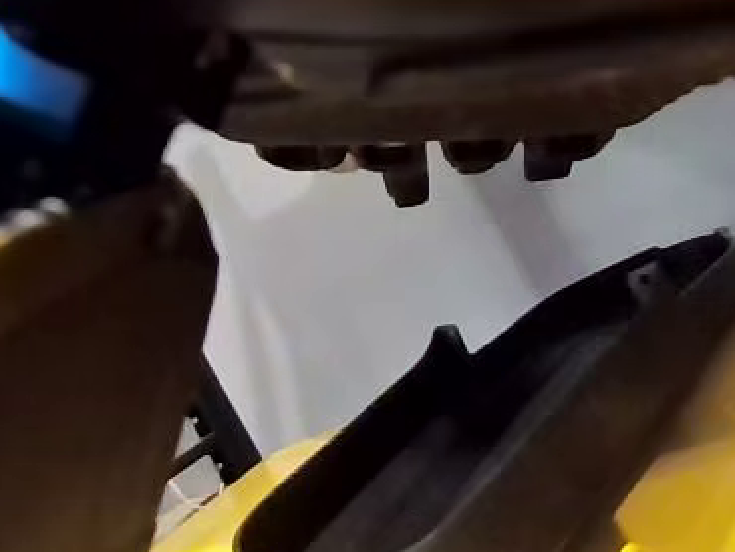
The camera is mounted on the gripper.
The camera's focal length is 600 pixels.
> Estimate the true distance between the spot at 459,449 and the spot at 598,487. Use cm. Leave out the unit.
8.9
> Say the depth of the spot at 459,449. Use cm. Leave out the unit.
24.3
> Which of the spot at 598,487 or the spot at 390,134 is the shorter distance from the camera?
spot at 390,134
